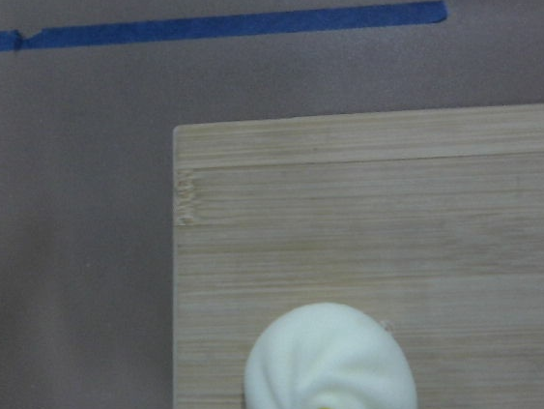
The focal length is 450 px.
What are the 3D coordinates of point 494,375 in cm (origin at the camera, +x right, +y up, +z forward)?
(8.1, -6.3, 16.0)

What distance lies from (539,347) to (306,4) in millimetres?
168

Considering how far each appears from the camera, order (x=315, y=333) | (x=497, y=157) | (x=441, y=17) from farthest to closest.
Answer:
1. (x=441, y=17)
2. (x=497, y=157)
3. (x=315, y=333)

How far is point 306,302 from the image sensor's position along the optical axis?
17.0 cm

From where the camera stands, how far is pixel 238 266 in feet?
0.573

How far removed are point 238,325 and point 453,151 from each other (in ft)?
0.352

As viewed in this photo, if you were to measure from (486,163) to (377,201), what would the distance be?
44 millimetres

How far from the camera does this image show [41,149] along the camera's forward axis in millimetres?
204

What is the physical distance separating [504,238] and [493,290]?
20mm

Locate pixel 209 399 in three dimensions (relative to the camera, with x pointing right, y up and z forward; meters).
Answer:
(-0.024, -0.074, 0.169)

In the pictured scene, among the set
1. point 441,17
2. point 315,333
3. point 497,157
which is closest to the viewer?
point 315,333

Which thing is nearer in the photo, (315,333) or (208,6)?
(315,333)

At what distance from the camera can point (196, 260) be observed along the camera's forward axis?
0.177 m

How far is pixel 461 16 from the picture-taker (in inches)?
7.53

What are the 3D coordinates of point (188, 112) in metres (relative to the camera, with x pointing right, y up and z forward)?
(-0.036, 0.040, 0.198)

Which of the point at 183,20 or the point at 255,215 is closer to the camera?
the point at 255,215

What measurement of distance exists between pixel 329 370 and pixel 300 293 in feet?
0.130

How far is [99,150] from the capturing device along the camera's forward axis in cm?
20.1

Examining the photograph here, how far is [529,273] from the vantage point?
0.163 metres

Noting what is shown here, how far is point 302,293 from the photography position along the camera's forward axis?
0.171 metres

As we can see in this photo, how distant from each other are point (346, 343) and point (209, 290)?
0.059 m

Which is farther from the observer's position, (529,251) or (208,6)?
(208,6)

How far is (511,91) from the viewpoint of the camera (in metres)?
0.185
